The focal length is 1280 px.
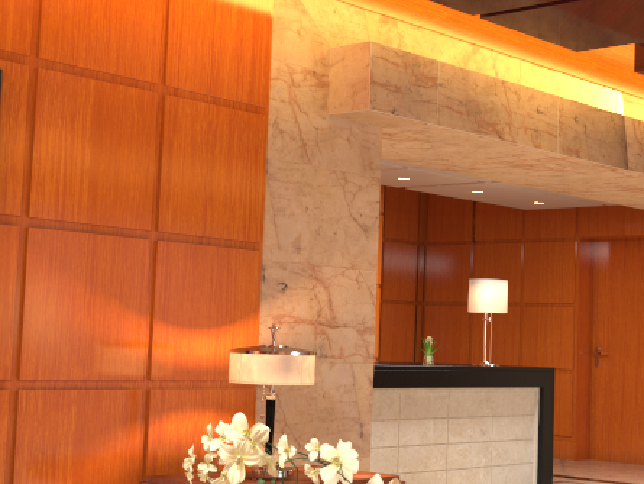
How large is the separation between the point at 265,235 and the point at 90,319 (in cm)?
135

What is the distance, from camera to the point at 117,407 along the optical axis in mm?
6793

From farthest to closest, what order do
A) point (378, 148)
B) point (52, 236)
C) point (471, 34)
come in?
1. point (471, 34)
2. point (378, 148)
3. point (52, 236)

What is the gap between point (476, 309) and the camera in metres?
12.1

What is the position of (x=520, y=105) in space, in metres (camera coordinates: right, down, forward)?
(1.39, -0.96, 8.90)

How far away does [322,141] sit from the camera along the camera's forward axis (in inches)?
315

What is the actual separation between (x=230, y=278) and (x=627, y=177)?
14.0 feet

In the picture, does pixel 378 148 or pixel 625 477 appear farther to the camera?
pixel 625 477

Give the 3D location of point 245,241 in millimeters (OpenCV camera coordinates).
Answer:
(-442, -5, 7483)

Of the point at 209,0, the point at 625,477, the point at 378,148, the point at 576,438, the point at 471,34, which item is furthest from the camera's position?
the point at 576,438

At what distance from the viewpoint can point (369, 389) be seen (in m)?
8.25

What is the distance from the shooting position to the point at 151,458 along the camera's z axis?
273 inches

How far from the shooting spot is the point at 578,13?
24.3 feet

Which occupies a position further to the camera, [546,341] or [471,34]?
[546,341]

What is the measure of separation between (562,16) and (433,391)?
453 centimetres

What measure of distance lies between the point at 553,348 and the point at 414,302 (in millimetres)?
2258

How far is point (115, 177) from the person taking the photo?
6.82 metres

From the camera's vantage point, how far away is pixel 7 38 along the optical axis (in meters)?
6.38

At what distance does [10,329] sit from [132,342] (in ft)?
2.41

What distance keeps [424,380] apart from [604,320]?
17.1 ft

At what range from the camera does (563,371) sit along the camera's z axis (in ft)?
50.7

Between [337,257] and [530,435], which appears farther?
[530,435]

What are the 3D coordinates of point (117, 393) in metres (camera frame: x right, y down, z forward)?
(-1.06, 0.79, 6.79)
